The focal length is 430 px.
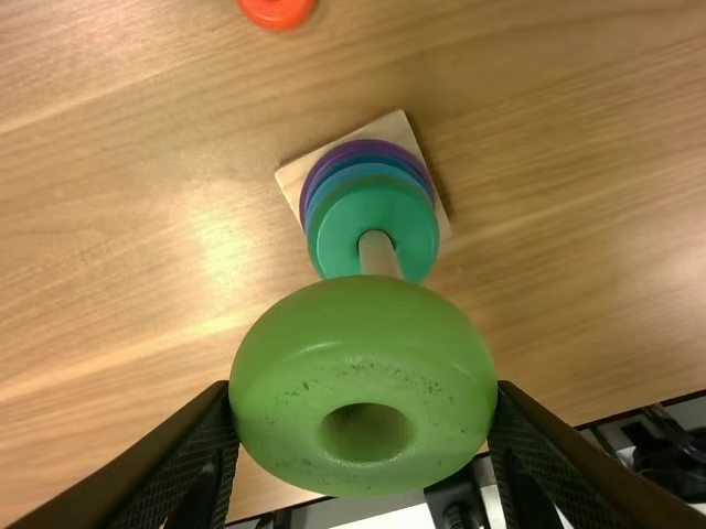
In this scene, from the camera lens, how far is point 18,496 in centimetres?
35.0

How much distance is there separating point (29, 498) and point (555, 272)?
45.2 centimetres

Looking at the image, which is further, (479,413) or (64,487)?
(64,487)

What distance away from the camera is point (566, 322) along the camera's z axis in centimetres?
31.7

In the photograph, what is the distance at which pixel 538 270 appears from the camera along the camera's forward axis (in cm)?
30.2

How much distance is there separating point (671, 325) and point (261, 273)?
1.001 ft

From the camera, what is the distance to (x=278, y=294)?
0.981 feet

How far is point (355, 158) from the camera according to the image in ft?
0.697

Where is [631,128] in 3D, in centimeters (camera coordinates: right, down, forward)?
(17.4, -8.5, 27.1)

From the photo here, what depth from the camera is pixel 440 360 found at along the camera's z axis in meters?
0.076

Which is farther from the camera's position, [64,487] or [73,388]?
[64,487]

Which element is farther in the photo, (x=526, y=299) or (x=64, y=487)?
(x=64, y=487)

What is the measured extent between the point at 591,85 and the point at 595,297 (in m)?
0.145

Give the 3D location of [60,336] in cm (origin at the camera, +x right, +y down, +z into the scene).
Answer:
(-21.0, 5.3, 30.3)

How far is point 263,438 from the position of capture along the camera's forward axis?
0.086 metres

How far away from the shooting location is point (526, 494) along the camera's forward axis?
0.080m

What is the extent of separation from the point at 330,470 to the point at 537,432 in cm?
4.4

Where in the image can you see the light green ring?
(364, 339)
